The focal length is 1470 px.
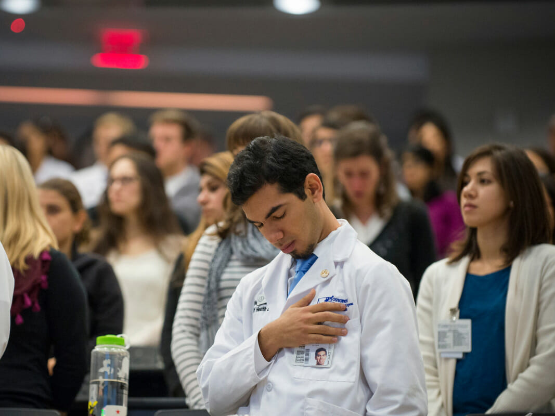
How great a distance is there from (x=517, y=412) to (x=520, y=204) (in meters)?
1.13

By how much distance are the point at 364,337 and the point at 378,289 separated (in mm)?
134

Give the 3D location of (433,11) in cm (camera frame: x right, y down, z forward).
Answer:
(166, -209, 1565)

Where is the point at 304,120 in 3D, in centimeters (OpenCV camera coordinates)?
(21, -70, 1174)

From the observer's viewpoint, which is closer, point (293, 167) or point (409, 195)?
point (293, 167)

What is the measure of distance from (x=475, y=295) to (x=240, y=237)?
97 cm

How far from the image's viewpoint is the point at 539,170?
8685 mm

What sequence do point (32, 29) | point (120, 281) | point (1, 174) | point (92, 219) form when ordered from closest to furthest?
point (1, 174), point (120, 281), point (92, 219), point (32, 29)

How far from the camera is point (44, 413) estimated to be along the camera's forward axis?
15.9 ft

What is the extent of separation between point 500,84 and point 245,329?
48.0ft

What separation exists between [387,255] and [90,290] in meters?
1.47

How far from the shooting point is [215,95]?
66.6ft

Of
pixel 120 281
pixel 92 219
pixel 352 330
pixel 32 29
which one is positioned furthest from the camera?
pixel 32 29

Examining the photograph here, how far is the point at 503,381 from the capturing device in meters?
5.57

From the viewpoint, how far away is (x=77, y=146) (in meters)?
15.2

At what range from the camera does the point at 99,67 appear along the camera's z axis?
65.1 feet

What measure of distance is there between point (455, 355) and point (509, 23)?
1136 cm

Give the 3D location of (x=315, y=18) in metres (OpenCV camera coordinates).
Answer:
(0.42, -2.09, 16.20)

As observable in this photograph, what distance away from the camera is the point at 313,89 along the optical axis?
20.0m

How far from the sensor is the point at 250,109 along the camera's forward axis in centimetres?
2053

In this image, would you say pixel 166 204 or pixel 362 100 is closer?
pixel 166 204

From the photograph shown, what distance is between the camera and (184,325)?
592 cm
